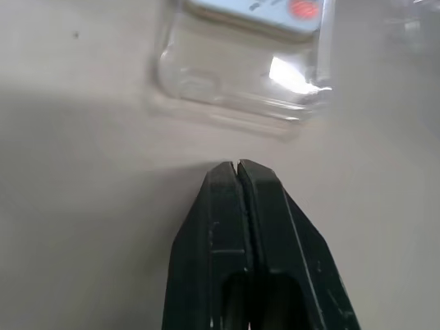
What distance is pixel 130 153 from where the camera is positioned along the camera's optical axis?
100 millimetres

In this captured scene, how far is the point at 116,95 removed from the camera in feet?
0.34

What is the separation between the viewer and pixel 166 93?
0.11 meters

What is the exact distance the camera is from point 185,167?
4.04 inches

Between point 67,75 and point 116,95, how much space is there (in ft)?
0.06

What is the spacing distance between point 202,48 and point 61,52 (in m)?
0.05

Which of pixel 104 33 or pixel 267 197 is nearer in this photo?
pixel 267 197

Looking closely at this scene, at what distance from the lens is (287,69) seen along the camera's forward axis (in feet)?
0.38

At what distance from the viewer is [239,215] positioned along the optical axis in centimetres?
6.8

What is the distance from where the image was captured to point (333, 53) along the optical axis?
0.12 meters

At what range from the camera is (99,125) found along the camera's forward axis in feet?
0.33

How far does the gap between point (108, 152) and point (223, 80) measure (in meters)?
0.05

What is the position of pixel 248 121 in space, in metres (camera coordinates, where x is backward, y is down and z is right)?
(-0.110, -0.015, 0.009)

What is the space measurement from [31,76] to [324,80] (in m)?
0.10

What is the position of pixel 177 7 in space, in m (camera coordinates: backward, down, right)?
(-0.115, -0.058, -0.015)

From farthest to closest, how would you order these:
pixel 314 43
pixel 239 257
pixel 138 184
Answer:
pixel 314 43 → pixel 138 184 → pixel 239 257

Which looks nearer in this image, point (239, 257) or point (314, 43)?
point (239, 257)

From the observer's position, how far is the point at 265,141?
11.0cm

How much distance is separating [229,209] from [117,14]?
3.33 inches

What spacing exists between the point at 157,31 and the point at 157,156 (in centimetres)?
4.6

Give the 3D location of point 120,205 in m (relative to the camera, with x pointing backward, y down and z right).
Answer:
(-0.094, 0.012, -0.029)

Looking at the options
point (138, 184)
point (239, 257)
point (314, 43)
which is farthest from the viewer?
point (314, 43)

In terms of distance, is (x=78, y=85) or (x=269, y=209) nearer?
(x=269, y=209)
